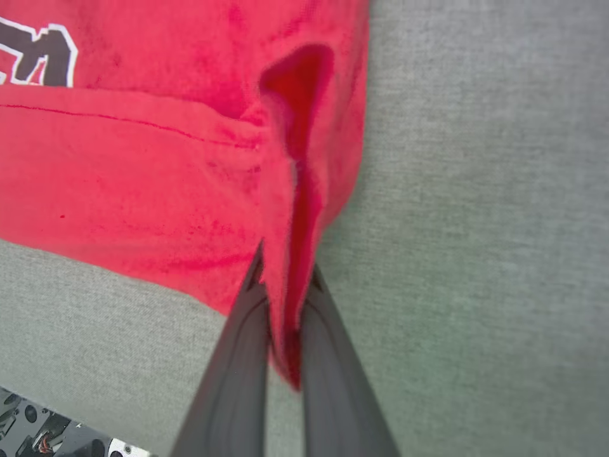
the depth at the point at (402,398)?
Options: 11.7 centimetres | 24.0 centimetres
11.7 centimetres
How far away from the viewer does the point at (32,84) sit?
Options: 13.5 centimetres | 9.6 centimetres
13.5 centimetres
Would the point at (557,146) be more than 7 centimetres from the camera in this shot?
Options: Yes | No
Yes
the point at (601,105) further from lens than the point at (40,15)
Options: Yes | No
No
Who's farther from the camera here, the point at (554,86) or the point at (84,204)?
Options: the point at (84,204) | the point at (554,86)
the point at (84,204)
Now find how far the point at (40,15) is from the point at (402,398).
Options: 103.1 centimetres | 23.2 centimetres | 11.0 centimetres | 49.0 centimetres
23.2 centimetres
